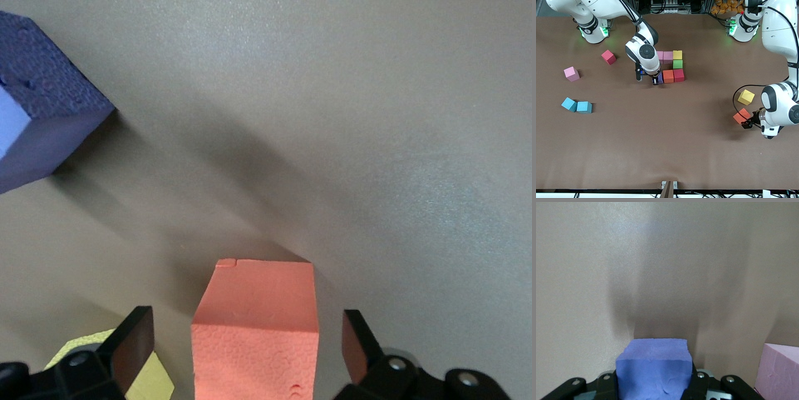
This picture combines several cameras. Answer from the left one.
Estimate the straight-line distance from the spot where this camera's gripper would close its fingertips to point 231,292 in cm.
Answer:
2.0

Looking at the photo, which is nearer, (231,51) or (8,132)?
(8,132)

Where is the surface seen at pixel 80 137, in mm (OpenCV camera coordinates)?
(-103, -36, 175)

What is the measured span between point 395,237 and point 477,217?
48 mm

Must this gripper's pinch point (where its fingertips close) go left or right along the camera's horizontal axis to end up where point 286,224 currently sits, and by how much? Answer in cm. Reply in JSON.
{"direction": "right", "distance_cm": 2.1}

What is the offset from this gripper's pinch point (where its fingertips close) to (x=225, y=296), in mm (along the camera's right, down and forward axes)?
(-12, -13, 6)

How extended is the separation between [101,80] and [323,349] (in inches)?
8.62

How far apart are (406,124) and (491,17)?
0.195 feet

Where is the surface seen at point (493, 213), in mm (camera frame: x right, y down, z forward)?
(131, 6, 186)

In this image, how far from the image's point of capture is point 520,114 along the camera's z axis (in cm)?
16.7

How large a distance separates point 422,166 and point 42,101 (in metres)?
0.186

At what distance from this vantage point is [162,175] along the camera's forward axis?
0.188 m

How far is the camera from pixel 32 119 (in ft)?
0.396

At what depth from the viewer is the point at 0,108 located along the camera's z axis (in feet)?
0.393

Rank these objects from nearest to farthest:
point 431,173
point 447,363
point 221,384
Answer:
point 221,384 < point 431,173 < point 447,363

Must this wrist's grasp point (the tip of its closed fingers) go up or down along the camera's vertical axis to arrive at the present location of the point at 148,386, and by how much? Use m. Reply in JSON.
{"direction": "down", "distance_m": 0.062}

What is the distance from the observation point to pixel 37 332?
0.234 m

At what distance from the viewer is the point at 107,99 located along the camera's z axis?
17.4 cm

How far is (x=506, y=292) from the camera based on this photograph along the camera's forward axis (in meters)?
0.203

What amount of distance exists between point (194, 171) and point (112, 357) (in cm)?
10.4

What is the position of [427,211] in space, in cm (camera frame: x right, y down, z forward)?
(9.3, 0.5, 18.7)

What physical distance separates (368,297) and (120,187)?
17.0cm

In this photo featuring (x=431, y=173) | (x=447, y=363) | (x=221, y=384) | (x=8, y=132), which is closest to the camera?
(x=8, y=132)

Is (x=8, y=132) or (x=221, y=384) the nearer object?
(x=8, y=132)

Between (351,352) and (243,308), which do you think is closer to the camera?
(351,352)

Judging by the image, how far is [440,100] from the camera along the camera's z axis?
166 mm

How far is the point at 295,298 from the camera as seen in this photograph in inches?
6.73
